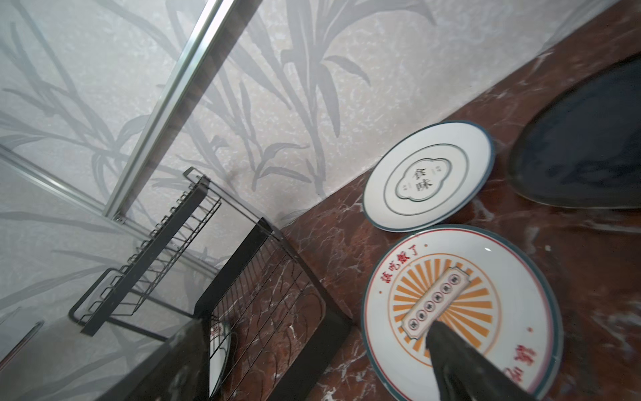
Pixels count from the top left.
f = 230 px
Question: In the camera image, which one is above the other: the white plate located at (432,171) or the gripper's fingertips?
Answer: the white plate located at (432,171)

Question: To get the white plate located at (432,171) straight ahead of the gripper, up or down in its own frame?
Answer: down

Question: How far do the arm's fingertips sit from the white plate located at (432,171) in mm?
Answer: 334

